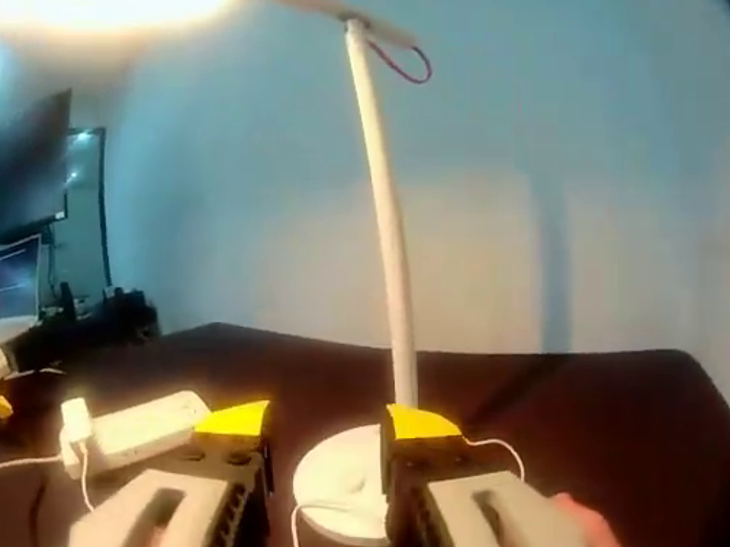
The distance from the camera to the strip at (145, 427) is 24.9 cm.
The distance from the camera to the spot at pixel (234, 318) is 86.5 cm.
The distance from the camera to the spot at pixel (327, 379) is 45.1 cm.
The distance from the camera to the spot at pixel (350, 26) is 19.4 cm.
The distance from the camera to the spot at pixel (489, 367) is 40.9 cm.
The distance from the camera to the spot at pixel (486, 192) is 43.7 cm.
